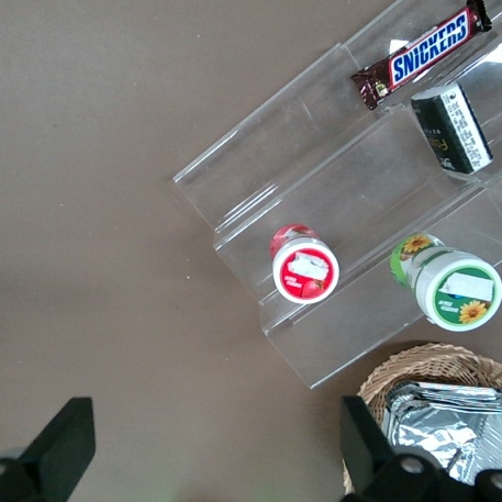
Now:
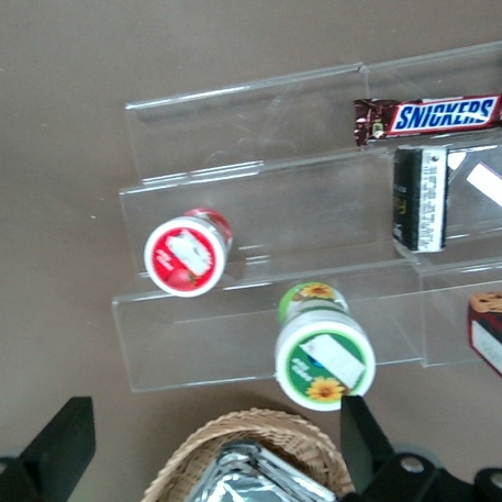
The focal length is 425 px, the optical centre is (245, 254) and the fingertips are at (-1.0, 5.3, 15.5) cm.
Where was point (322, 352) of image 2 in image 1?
[457, 287]
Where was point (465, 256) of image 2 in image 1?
out of view
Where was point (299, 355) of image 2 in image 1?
[441, 297]
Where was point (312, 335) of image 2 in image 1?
[444, 279]
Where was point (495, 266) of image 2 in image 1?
out of view
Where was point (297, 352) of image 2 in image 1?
[438, 296]
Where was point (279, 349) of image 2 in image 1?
[423, 301]
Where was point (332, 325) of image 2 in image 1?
[454, 264]
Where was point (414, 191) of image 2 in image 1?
[448, 129]
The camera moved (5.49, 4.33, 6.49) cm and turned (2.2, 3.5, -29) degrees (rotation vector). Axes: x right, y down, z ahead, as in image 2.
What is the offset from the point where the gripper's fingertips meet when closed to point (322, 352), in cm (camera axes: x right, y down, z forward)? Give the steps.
In image 1: (457, 287)
Lens distortion: small
Without the rotation = (457, 287) rotated by (-2.2, -3.5, 29) degrees = (383, 392)
Disparity in x = 383 - 322 = 61 px
Pixels from centre = 383 - 245 = 138 px
Depth = (focal length * move right - pixels from centre * move ahead) / disparity = (425 * 5.49 - 138 * 6.49) / 61 = (2333.25 - 895.62) / 61 = 1437.63 / 61 = 23.6 cm
Right of the camera = (x - centre x) * depth / focal length = (322 - 245) * 23.6 / 425 = 4.3 cm
Down from the camera = (y - centre y) * depth / focal length = (352 - 254) * 23.6 / 425 = 5.4 cm
Offset = (right, down, depth) - fingertips = (4.3, 5.4, 23.6) - (-1.0, 5.3, 15.5) = (5.3, 0.1, 8.1) cm
If I closed now, would that point be between the fingertips? no
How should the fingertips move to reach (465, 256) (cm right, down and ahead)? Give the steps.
In image 1: out of view, so can't triangulate
Depth: about 31.9 cm
Right of the camera = (x - centre x) * depth / focal length = (465 - 245) * 31.9 / 425 = 16.5 cm
Down from the camera = (y - centre y) * depth / focal length = (256 - 254) * 31.9 / 425 = 0.2 cm
Offset = (right, down, depth) - fingertips = (16.5, 0.2, 31.9) - (-1.0, 5.3, 15.5) = (17.5, -5.1, 16.4) cm
If I closed now, would that point be between the fingertips? no
